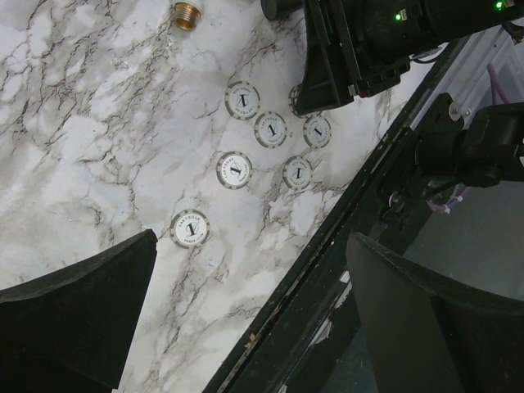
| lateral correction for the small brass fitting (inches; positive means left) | 2.5 |
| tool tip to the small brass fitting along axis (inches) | 9.0 |
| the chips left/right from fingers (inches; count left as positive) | 0.9 |
